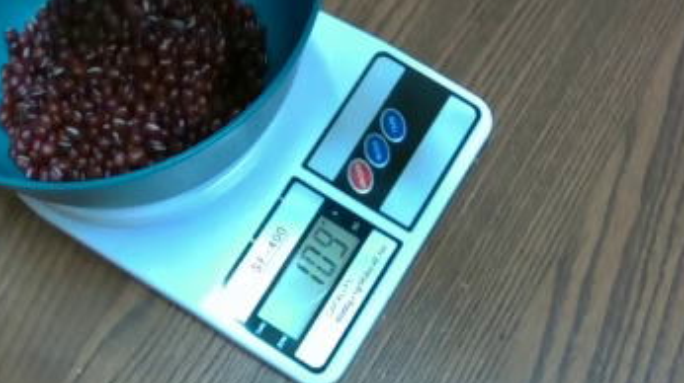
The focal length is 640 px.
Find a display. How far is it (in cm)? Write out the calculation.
Position in the image: (325, 253)
Edge pixels: (277, 327), (339, 228)
Size in the image = √((339 - 277)² + (327 - 228)²) = 117 px
True size ≈ 5.0 cm
Distance = focal length · true size / size in the image = 640 · 5.0 / 117 = 27.4 cm
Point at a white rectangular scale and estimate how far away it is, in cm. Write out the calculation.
Position in the image: (275, 249)
Edge pixels: (175, 300), (347, 24)
Size in the image = √((347 - 175)² + (300 - 24)²) = 325 px
True size ≈ 15.1 cm
Distance = focal length · true size / size in the image = 640 · 15.1 / 325 = 29.7 cm
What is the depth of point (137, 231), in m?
0.282
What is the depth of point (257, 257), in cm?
27.6
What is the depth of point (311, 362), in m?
0.267
